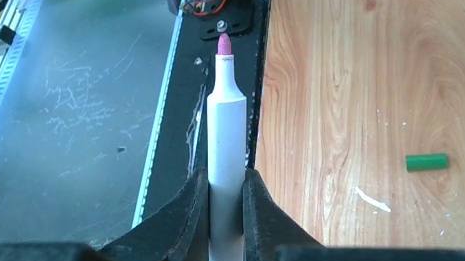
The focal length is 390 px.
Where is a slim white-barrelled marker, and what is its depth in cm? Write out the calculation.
Location: (226, 101)
Endpoints: (209, 181), (243, 181)
Size in pixels = 243 - 209 = 34 px
Physical size ≈ 1.1 cm
Distance from the camera = focal length * physical size / size in pixels = 390 * 1.1 / 34 = 12.6 cm
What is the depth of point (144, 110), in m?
0.48
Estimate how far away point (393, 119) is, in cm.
34.3
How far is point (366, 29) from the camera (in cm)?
39.5
